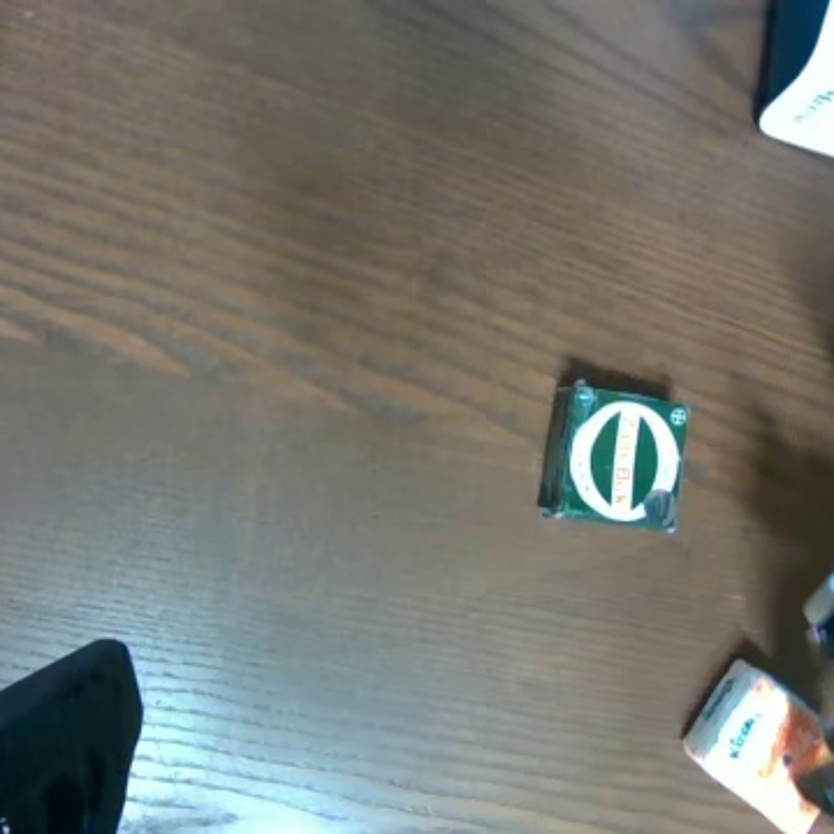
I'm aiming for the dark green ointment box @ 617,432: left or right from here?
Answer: Right, I think.
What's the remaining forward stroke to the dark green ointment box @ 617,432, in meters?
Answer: About 0.250 meters along the axis.
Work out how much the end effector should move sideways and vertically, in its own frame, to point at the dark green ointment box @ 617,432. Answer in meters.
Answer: Move 0.059 meters right and 0.091 meters down.
